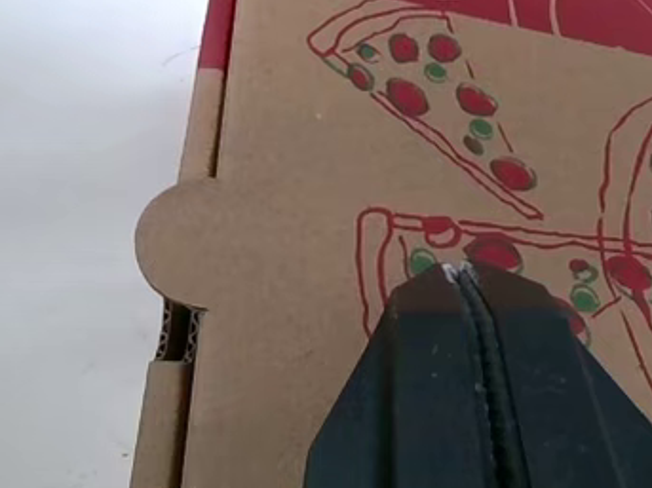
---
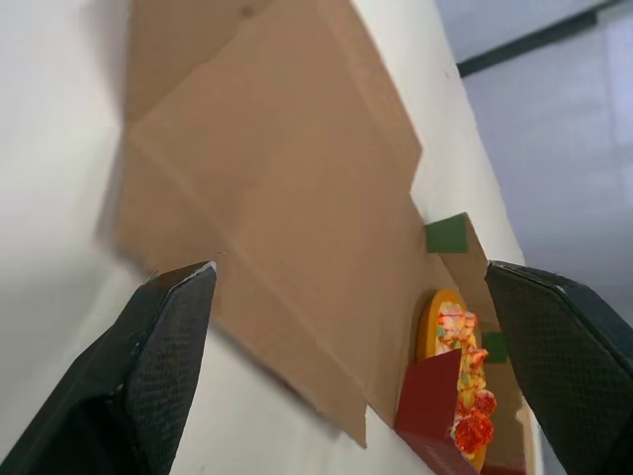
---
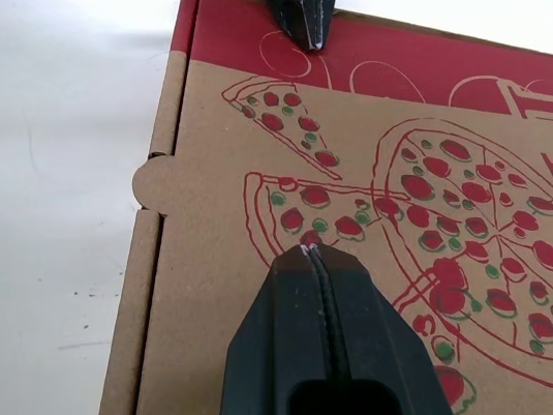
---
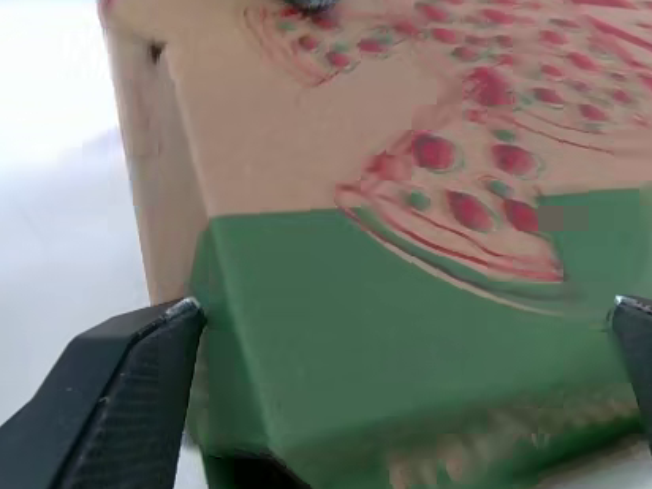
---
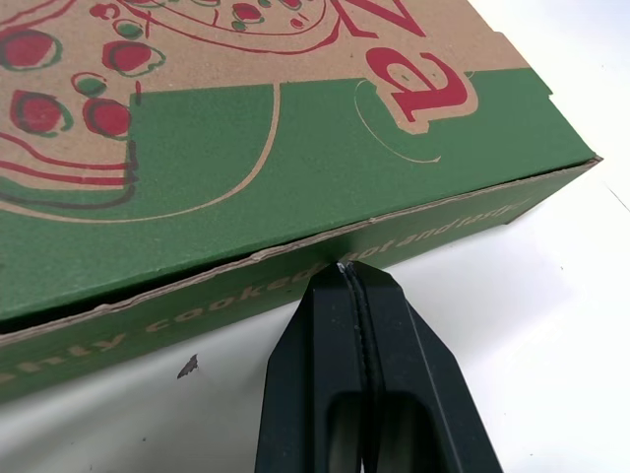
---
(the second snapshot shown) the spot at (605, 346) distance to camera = 2.4 inches
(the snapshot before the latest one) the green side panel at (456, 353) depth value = 4.0 inches
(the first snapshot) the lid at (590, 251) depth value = 4.6 inches
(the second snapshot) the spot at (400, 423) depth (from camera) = 10.9 inches
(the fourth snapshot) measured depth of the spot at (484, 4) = 7.7 inches
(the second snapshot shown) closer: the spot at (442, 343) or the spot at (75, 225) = the spot at (75, 225)
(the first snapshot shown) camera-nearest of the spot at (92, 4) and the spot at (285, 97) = the spot at (285, 97)
